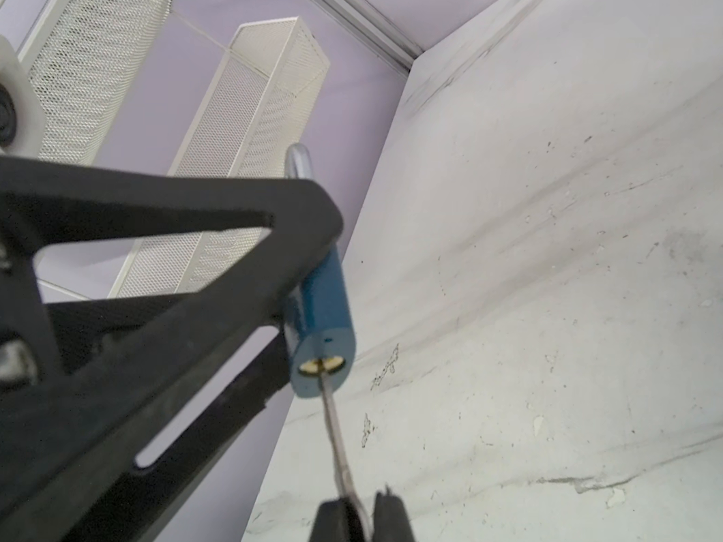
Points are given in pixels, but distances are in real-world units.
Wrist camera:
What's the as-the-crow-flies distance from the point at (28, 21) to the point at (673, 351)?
Approx. 24.3 in
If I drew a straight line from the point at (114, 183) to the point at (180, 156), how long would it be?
Approx. 18.9 in
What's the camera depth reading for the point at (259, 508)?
Approx. 20.6 in
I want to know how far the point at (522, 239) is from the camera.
Approx. 13.5 in
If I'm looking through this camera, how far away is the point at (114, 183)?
Approx. 3.4 in
